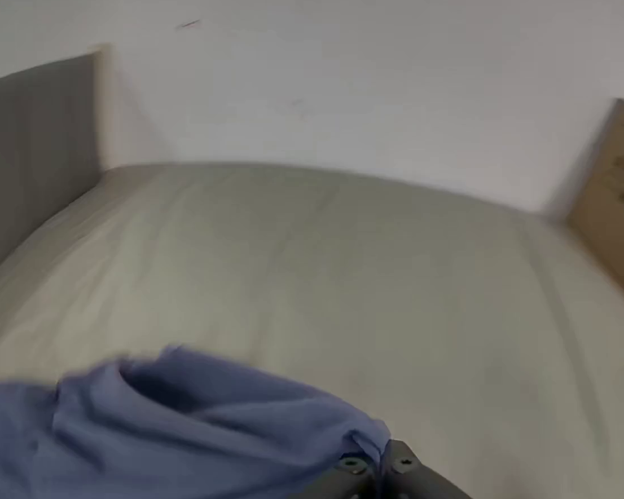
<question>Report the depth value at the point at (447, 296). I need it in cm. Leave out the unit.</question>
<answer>37</answer>
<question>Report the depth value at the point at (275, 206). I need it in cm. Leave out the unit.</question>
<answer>52</answer>
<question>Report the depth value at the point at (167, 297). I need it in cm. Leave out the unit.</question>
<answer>35</answer>
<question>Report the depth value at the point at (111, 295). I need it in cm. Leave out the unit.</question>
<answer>35</answer>
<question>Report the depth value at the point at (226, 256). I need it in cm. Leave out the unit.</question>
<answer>41</answer>
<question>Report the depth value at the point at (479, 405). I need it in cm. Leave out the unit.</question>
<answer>24</answer>
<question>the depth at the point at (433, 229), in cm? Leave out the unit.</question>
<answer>50</answer>
